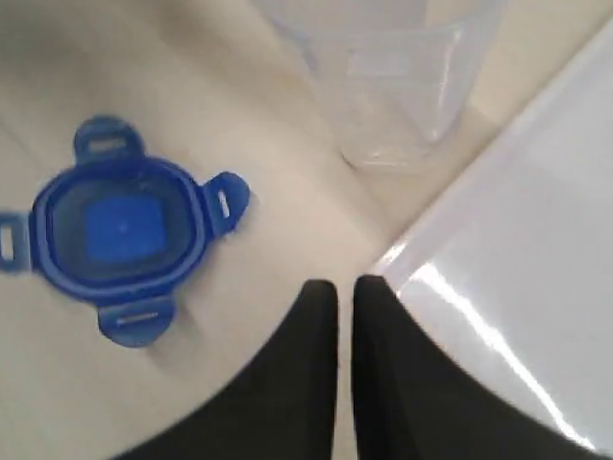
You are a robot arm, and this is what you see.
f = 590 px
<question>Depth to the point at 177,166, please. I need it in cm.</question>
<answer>Around 31.4 centimeters.</answer>
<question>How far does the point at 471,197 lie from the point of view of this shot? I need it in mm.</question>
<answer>Around 300 millimeters.</answer>
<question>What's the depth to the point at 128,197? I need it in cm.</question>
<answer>Around 31.3 centimeters.</answer>
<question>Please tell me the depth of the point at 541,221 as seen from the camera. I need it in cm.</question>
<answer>Around 29.6 centimeters.</answer>
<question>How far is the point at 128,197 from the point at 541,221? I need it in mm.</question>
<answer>Around 211 millimeters.</answer>
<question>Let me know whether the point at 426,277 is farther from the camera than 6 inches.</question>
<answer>Yep.</answer>
